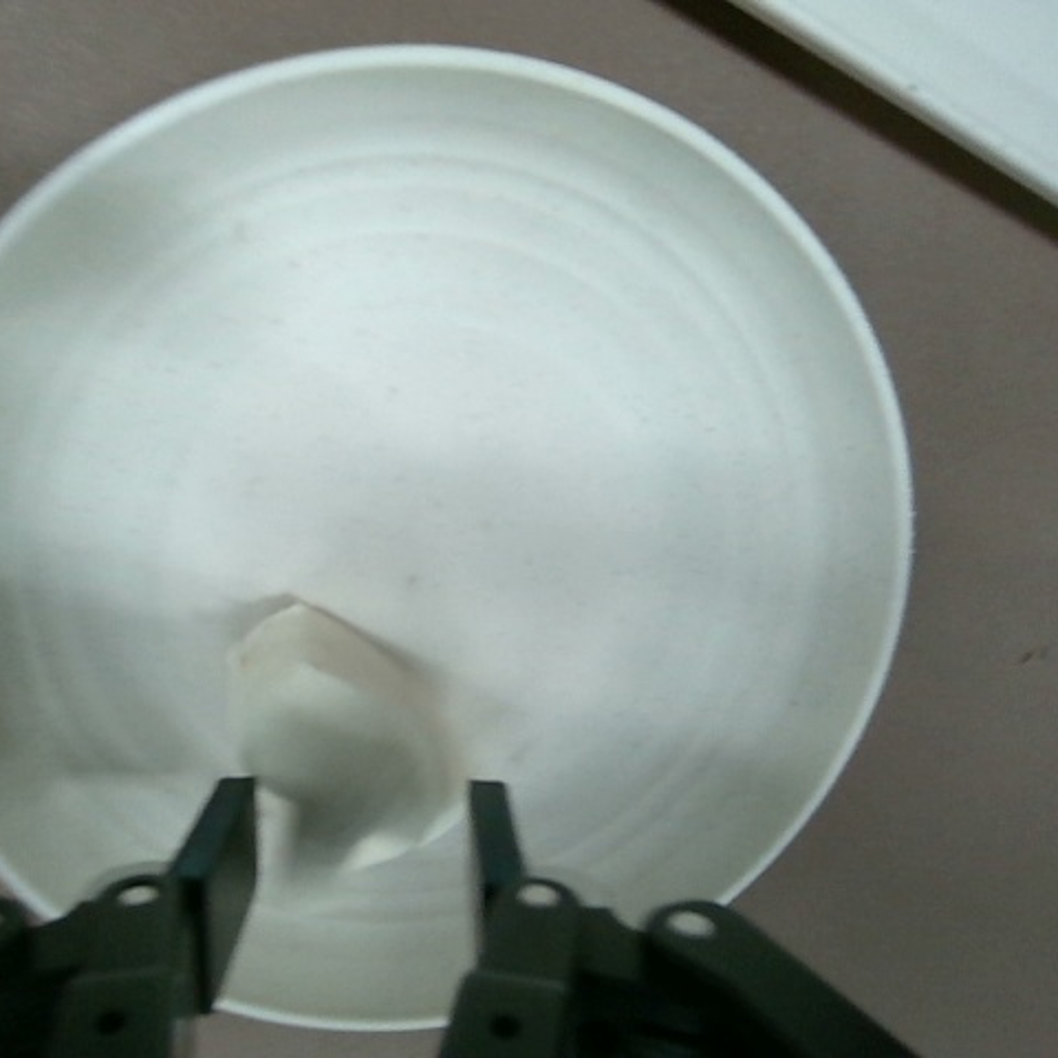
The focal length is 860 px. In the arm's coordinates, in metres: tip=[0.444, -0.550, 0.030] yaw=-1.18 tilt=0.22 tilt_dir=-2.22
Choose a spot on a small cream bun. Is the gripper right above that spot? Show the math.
Small cream bun: at (329, 739)
Going straight down, the gripper lands at: (355, 822)
Offset right in the image ≈ -0.004 m
Offset up in the image ≈ 0.020 m
Image right, in the arm's axes = (cos(yaw), sin(yaw)) = (cos(-1.18), sin(-1.18)) = (0.381, -0.925)
Image up, in the arm's axes = (-sin(yaw), cos(yaw)) = (0.925, 0.381)
Move = offset right · image right + offset up · image up = -0.004 · (0.381, -0.925) + 0.020 · (0.925, 0.381) = (0.017, 0.011) m
Target = tip + move = (0.444, -0.550) + (0.017, 0.011) = (0.461, -0.539) m
Length of the move = √(0.017² + 0.011²) = 0.02025 m
Lined up (within 0.02 m)? 0.02025 ≥ 0.02, so no
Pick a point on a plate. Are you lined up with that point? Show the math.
Plate: at (583, 331)
Going straight down, the gripper lands at: (355, 822)
Offset right in the image ≈ 0.050 m
Offset up in the image ≈ 0.097 m
Image right, in the arm's axes = (cos(yaw), sin(yaw)) = (cos(-1.18), sin(-1.18)) = (0.381, -0.925)
Image up, in the arm's axes = (-sin(yaw), cos(yaw)) = (0.925, 0.381)
Move = offset right · image right + offset up · image up = 0.050 · (0.381, -0.925) + 0.097 · (0.925, 0.381) = (0.109, -0.009) m
Target = tip + move = (0.444, -0.550) + (0.109, -0.009) = (0.553, -0.559) m
Length of the move = √(0.109² + (-0.009)²) = 0.109 m
Lined up (within 0.02 m)? 0.109 ≥ 0.02, so no
